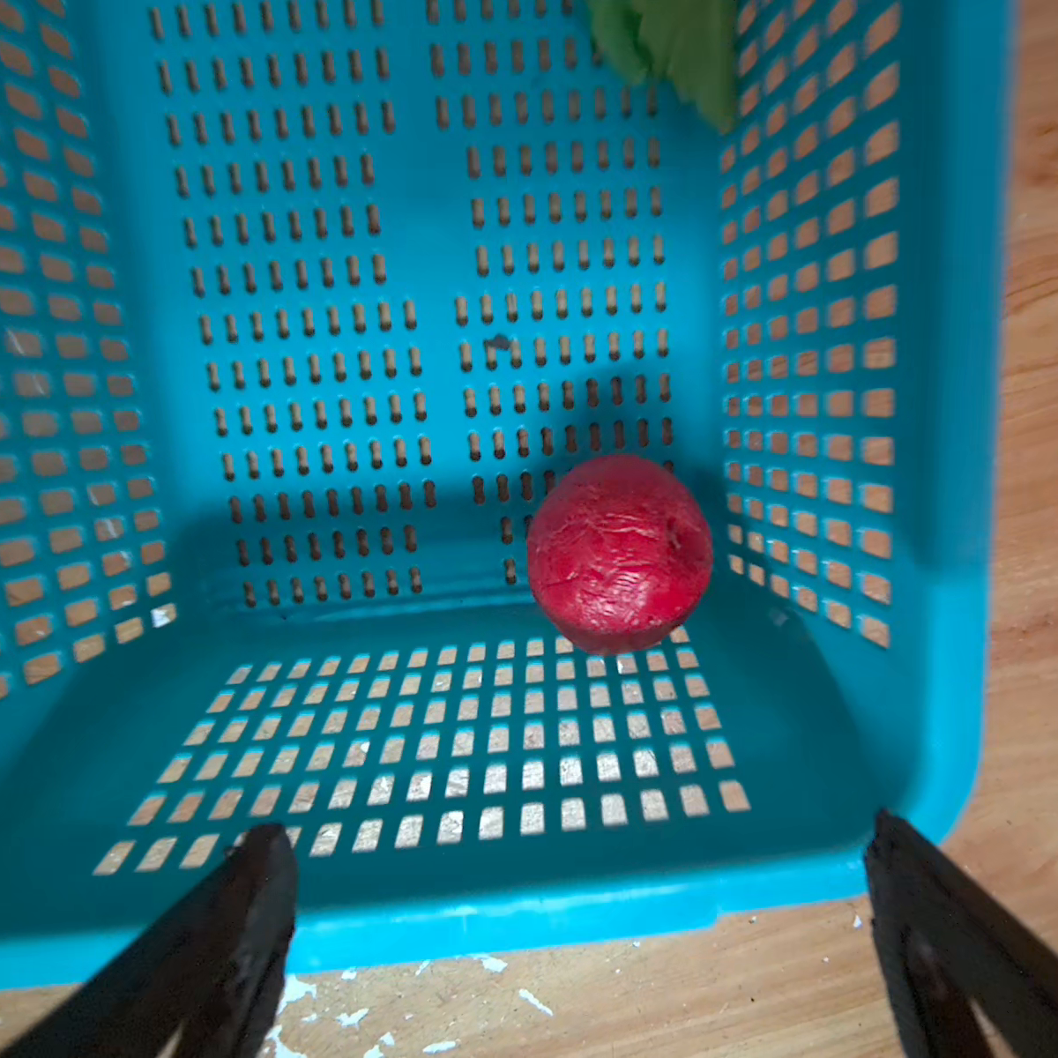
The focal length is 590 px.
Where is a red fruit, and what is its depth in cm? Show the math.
Position in the image: (618, 538)
Edge pixels: (552, 620), (685, 488)
Apparent size = sqrt((685 - 552)**2 + (620 - 488)**2) = 187 px
Physical size ~ 5.7 cm
Distance = focal length * physical size / apparent size = 590 * 5.7 / 187 = 18.0 cm
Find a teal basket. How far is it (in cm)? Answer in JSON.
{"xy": [219, 292], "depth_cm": 20.9}
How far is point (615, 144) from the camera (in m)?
0.21
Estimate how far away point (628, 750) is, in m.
0.17
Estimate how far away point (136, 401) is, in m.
0.20
